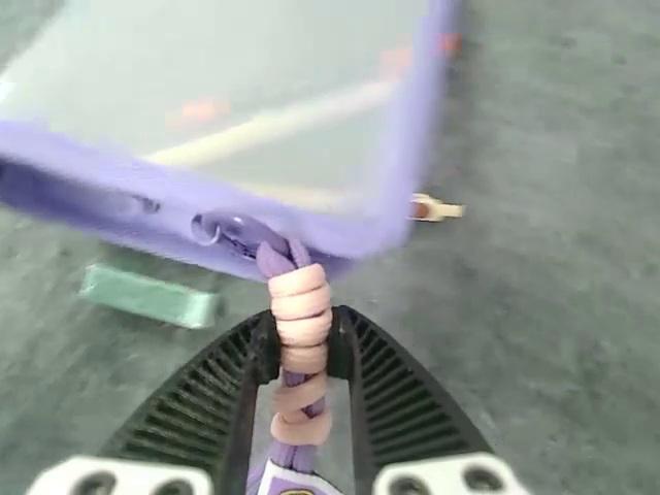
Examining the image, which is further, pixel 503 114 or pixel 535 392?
pixel 503 114

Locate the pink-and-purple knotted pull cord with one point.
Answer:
[301,310]

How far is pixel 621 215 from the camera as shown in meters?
0.217

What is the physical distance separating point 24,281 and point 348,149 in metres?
0.172

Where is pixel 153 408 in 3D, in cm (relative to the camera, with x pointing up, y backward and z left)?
(-3.1, -9.0, 3.6)

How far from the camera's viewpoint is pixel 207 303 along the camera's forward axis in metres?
0.207

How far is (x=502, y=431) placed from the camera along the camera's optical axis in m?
0.203

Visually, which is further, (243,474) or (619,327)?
(619,327)

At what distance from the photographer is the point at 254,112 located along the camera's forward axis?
0.237 metres

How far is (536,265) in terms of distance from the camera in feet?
0.706

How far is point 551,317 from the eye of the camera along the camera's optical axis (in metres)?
0.211

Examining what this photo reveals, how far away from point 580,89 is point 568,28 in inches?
1.33

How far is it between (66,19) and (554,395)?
313 millimetres

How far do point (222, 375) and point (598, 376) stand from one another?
0.175 m

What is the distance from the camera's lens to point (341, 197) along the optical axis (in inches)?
8.88

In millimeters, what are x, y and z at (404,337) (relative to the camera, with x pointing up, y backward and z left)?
(-41, -213, -30)

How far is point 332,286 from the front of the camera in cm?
21.9

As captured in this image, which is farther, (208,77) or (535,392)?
(208,77)
